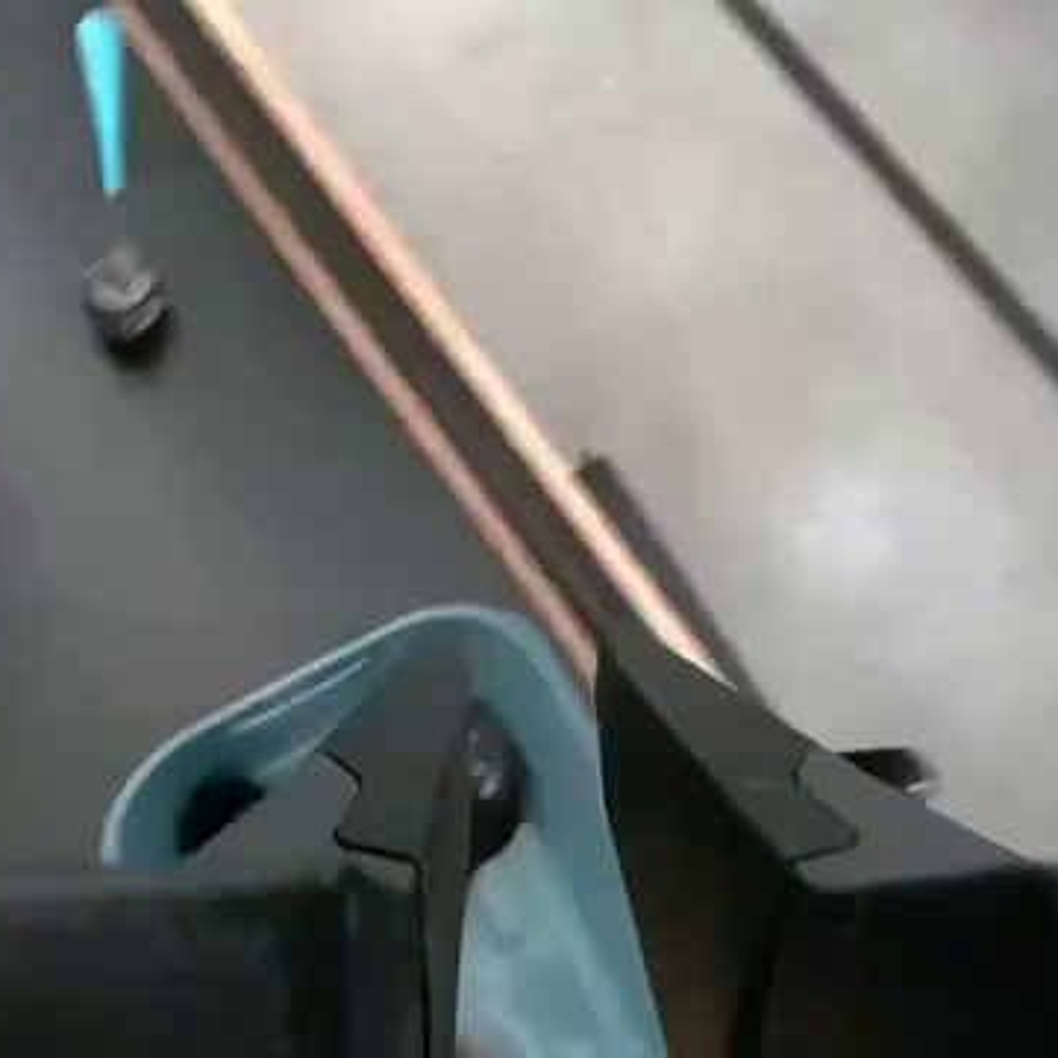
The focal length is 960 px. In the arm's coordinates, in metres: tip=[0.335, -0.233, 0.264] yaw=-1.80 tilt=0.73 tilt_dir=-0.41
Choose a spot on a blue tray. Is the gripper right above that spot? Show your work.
Blue tray: at (553, 974)
Where the gripper would land: (343, 825)
Gap right in the picture ~ 0.080 m
Gap up in the picture ~ -0.052 m
Picture right, in the arm's axes = (cos(yaw), sin(yaw)) = (cos(-1.80), sin(-1.80)) = (-0.227, -0.974)
Picture up, in the arm's axes = (-sin(yaw), cos(yaw)) = (0.974, -0.227)
Move = gap right * picture right + gap up * picture up = 0.080 * (-0.227, -0.974) + (-0.052) * (0.974, -0.227) = (-0.069, -0.066) m
Goal = tip + move = (0.335, -0.233) + (-0.069, -0.066) = (0.266, -0.299) m
Distance to move = sqrt((-0.069)**2 + (-0.066)**2) = 0.095 m
Lined up (within 0.02 m)? 0.095 >= 0.02, so no
